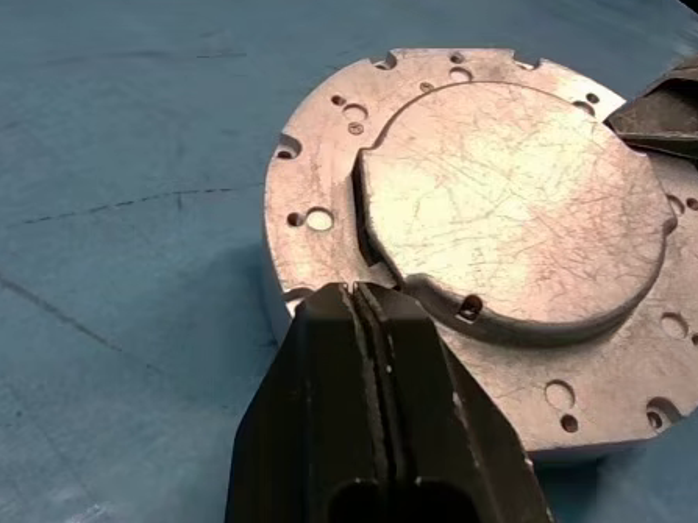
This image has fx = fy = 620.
<question>depth from camera for the lid at x=517, y=195
No need to be exact.</question>
<answer>119 mm.</answer>
<question>Please report the distance between the lens and the spot at x=367, y=241. No need to be exact.</question>
<answer>113 mm.</answer>
<question>camera to the spot at x=5, y=189 distance pls
No need to be exact.</question>
<answer>148 mm.</answer>
<question>how far away is the spot at x=225, y=3 from the camera in this shot
No need to be exact.</question>
<answer>290 mm.</answer>
<question>Measure how much further back the spot at x=206, y=33 is relative to the spot at x=514, y=366. No need to be exact.</question>
<answer>149 mm.</answer>
<question>Checking: how far is the spot at x=5, y=202 from my camera right now? No need to be exact.</question>
<answer>144 mm.</answer>
<question>In this image, is the spot at x=466, y=163 over 300 mm away from the camera?</question>
<answer>No.</answer>
<question>Say how far the spot at x=466, y=163 is from the spot at x=367, y=241. No need to be exact.</question>
<answer>26 mm.</answer>
